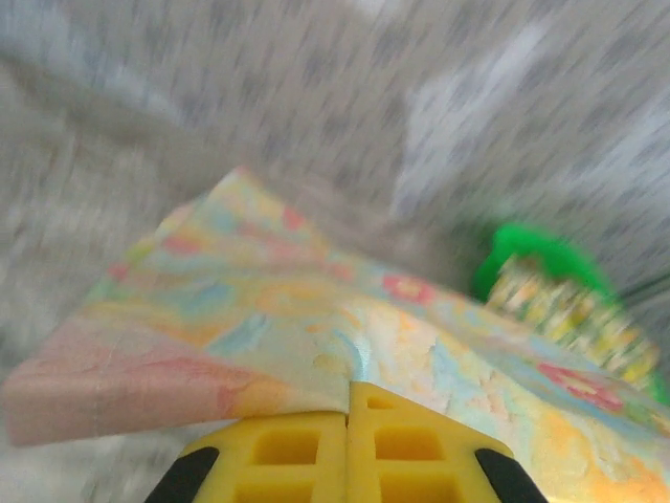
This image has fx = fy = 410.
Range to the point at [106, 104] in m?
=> Around 0.504 m
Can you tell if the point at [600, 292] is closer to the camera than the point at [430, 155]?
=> Nope
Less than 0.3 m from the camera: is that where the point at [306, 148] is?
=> Nope
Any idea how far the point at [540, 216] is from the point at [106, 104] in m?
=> Around 0.660 m
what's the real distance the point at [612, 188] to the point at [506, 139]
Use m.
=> Around 0.211 m
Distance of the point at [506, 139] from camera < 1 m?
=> Yep
